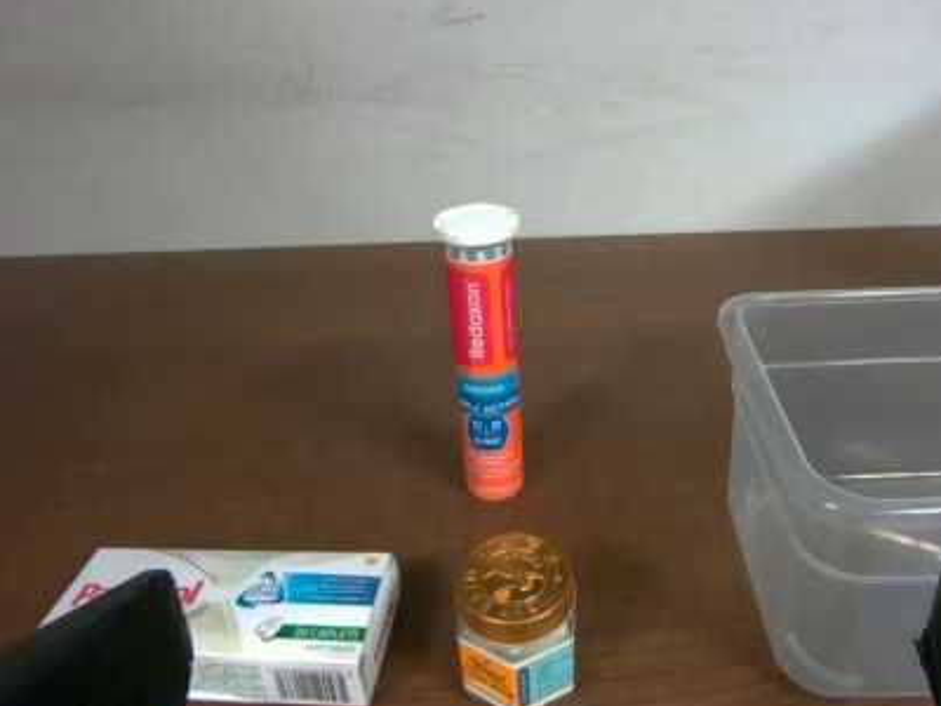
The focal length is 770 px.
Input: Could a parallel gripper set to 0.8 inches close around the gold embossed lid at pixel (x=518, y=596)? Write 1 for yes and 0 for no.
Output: 0
